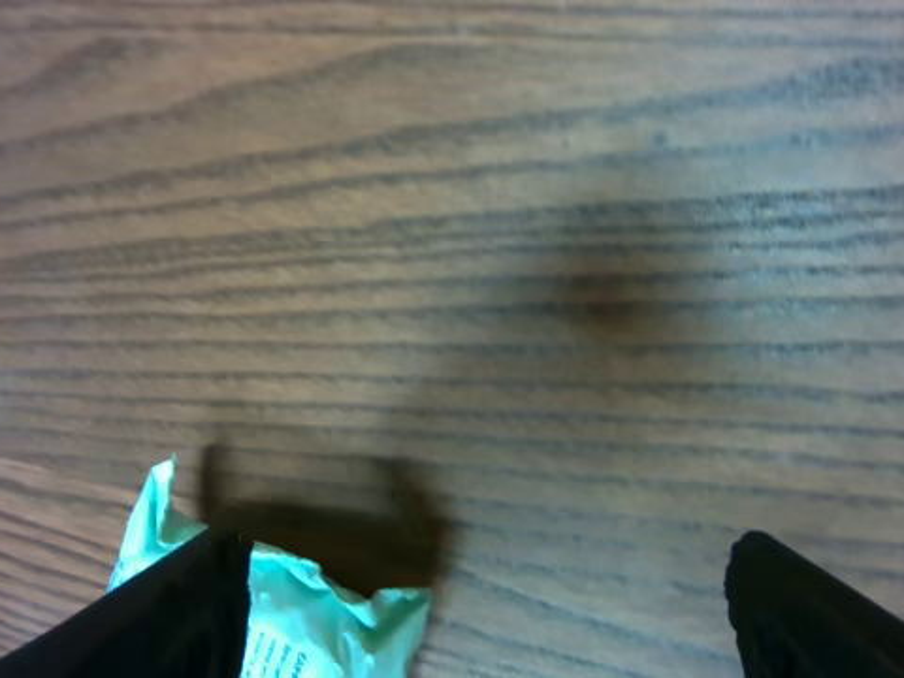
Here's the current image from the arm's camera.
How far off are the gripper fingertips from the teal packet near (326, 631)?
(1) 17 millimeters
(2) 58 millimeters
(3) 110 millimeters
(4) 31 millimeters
2
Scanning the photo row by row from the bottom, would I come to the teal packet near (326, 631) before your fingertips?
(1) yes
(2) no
1
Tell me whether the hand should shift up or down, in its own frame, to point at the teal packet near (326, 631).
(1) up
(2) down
2
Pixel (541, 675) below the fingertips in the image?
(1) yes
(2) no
1
